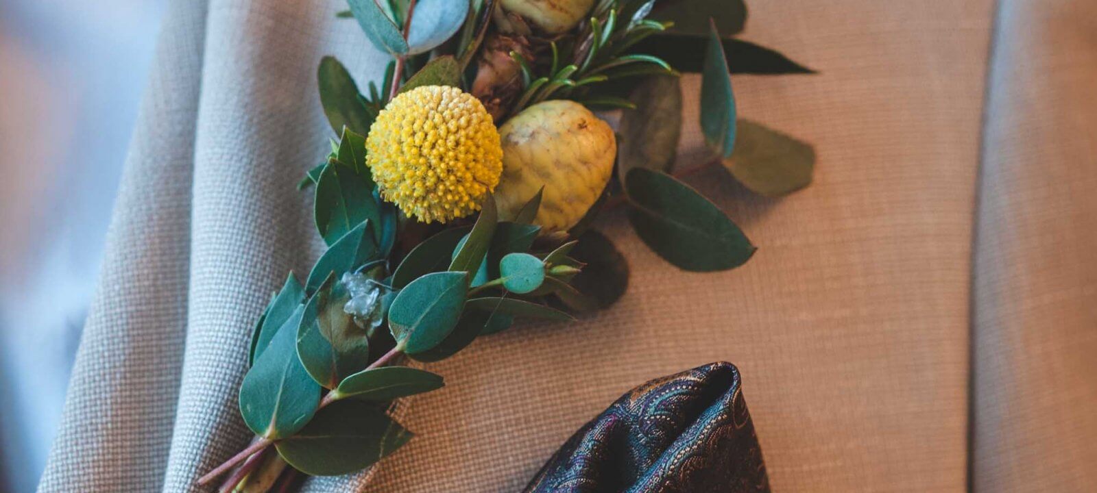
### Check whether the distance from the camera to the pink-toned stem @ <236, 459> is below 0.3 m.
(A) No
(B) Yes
B

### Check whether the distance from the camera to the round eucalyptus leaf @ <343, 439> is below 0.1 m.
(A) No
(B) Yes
A

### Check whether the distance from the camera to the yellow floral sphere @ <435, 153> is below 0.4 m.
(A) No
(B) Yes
B

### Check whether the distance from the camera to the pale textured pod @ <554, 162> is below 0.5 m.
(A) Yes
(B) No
A

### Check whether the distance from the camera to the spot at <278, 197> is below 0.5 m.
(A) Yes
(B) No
A

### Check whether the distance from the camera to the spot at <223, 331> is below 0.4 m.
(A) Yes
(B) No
A

